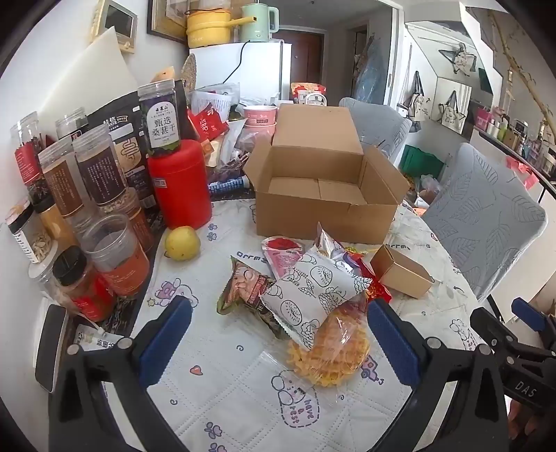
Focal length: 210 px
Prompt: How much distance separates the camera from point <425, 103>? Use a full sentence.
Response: In camera coordinates, point <425, 103> has a depth of 1445mm.

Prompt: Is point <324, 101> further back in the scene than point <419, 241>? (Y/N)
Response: Y.

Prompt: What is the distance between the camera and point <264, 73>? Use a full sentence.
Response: The range from the camera to point <264, 73> is 828mm.

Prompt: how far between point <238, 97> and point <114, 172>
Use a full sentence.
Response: The Euclidean distance from point <238, 97> to point <114, 172> measures 493mm.

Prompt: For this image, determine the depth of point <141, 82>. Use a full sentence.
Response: The picture puts point <141, 82> at a depth of 474mm.

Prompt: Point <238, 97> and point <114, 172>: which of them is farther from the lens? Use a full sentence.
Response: Of point <238, 97> and point <114, 172>, the camera is farther from point <238, 97>.

